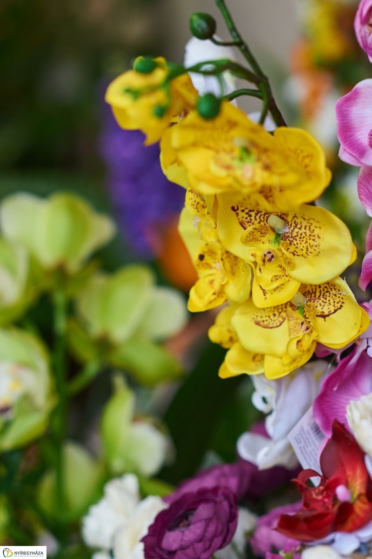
Input: How far is the white flower at [281, 414] from me, looking through this camera, in cm?
Output: The camera is 42.3cm from the white flower at [281, 414].
Input: Would you mind estimating how wide the green stem at [59, 387] is, in cm?
Output: It measures about 0.6cm.
Input: What's the range from the camera to the green stem at [59, 387], in cm?
Output: 55.4cm.
